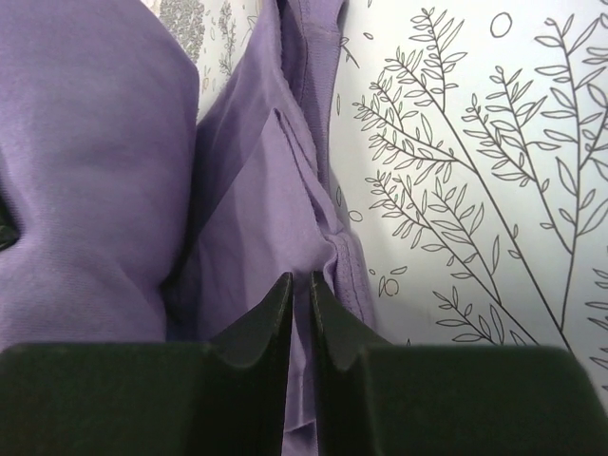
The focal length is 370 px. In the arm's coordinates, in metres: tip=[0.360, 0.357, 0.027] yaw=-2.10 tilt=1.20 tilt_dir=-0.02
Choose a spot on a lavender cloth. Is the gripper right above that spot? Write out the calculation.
Lavender cloth: at (100, 85)
Going straight down, the gripper lands at: (300, 280)
Offset right in the picture ~ -0.016 m
Offset up in the picture ~ 0.066 m
Picture right, in the arm's axes = (cos(yaw), sin(yaw)) = (cos(-2.10), sin(-2.10)) = (-0.505, -0.863)
Picture up, in the arm's axes = (-sin(yaw), cos(yaw)) = (0.863, -0.505)
Move = offset right * picture right + offset up * picture up = -0.016 * (-0.505, -0.863) + 0.066 * (0.863, -0.505) = (0.065, -0.020) m
New position = tip + move = (0.360, 0.357) + (0.065, -0.020) = (0.425, 0.337) m
Length of the move = sqrt(0.065**2 + (-0.020)**2) = 0.068 m
Lined up (within 0.02 m)? 0.068 >= 0.02, so no
